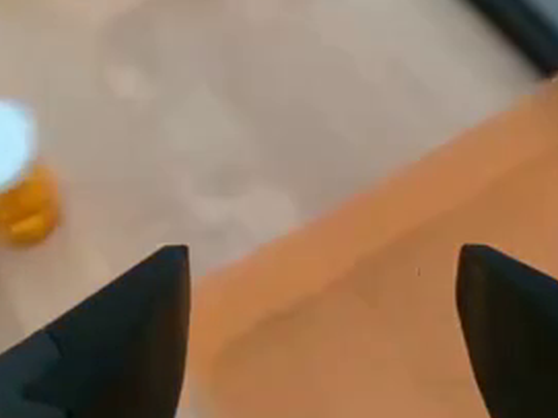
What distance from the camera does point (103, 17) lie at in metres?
0.380

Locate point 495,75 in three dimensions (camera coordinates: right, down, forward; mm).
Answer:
(120, -75, 370)

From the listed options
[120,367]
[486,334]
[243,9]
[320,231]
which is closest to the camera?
[120,367]

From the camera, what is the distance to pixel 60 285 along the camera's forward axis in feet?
1.025

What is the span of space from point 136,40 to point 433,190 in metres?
0.186

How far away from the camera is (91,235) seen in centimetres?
32.3

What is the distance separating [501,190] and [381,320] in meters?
0.093

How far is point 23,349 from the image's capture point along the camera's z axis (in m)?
0.070

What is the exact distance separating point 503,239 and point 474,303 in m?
0.240

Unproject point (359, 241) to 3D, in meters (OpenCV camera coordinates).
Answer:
(0.037, 0.015, 0.315)

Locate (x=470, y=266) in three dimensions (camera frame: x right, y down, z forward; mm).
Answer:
(29, 9, 104)

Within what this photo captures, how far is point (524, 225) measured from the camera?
332 mm

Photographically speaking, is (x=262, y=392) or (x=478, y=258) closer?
(x=478, y=258)

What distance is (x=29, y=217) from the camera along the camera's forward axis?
0.302 m

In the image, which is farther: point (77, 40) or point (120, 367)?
point (77, 40)

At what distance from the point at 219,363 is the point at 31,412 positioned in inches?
9.77

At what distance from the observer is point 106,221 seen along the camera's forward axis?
0.327 meters

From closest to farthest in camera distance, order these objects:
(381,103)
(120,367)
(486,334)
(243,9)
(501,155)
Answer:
(120,367)
(486,334)
(501,155)
(381,103)
(243,9)

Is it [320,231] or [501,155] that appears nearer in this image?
[320,231]

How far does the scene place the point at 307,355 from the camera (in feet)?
0.995

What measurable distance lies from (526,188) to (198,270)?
169 mm

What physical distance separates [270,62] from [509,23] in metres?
0.136

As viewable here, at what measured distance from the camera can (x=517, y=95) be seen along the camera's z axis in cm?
36.5
